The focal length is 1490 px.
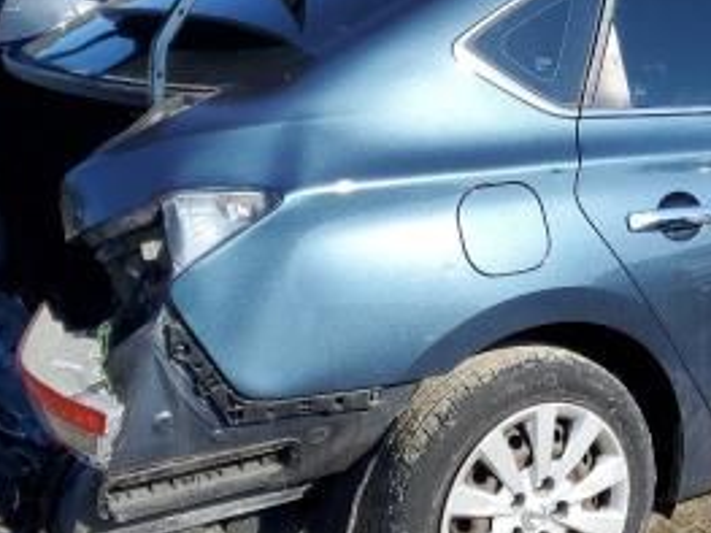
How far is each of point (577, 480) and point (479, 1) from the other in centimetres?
112

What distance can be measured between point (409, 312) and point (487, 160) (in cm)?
39

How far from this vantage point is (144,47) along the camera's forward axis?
146 inches

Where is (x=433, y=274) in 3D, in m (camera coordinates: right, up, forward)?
(0.16, -0.02, 3.12)

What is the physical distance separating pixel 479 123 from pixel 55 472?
1.15 meters

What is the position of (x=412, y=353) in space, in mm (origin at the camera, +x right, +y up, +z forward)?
(119, -180, 3123)

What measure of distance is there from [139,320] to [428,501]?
72cm

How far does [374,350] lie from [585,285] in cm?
52

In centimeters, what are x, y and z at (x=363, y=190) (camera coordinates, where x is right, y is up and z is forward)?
(2, 16, 309)

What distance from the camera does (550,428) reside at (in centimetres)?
334

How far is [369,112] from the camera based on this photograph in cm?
318

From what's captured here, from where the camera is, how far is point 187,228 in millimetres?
3006

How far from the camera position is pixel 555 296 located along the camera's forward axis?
3248 millimetres

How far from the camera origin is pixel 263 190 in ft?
9.97

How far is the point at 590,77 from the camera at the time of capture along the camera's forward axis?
343 cm

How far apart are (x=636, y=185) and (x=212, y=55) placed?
1.02 m

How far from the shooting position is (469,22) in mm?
3344

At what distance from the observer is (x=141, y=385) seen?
2.98m
